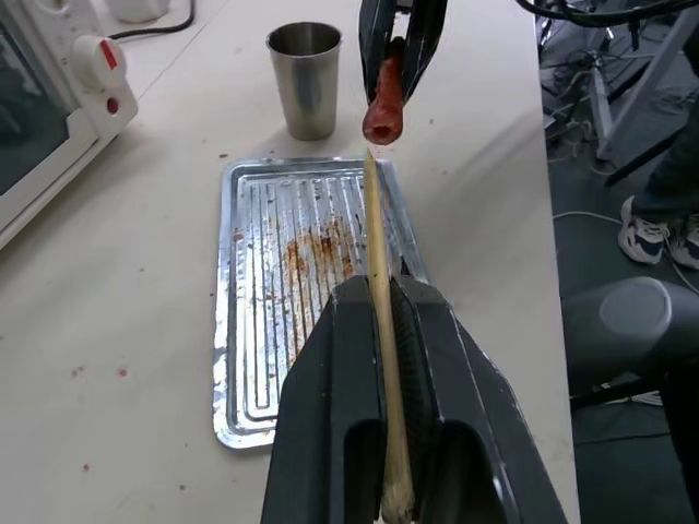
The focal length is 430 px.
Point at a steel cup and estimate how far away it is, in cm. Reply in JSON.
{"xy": [305, 80], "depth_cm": 34.4}
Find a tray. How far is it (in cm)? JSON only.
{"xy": [246, 328], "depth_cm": 26.3}
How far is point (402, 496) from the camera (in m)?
0.065
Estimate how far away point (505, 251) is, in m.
0.285
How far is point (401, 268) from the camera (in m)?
0.281
